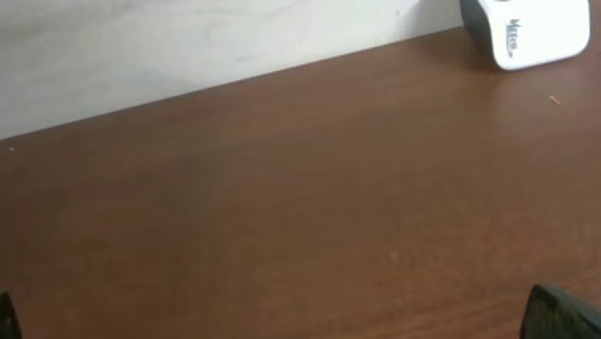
From where the picture was taken, the spot at 109,336 is about 13 inches away.
From where the picture was taken, the spot at 73,311 is about 14 inches away.
From where the picture was taken, the spot at 589,248 is about 12 inches away.
From where the picture was taken, the spot at 426,22 is about 24 inches away.
From where the picture was taken, the spot at 73,248 is about 17 inches away.
From where the picture was taken, the spot at 448,297 is about 12 inches away.
The depth of the spot at 10,289 is 16 inches.
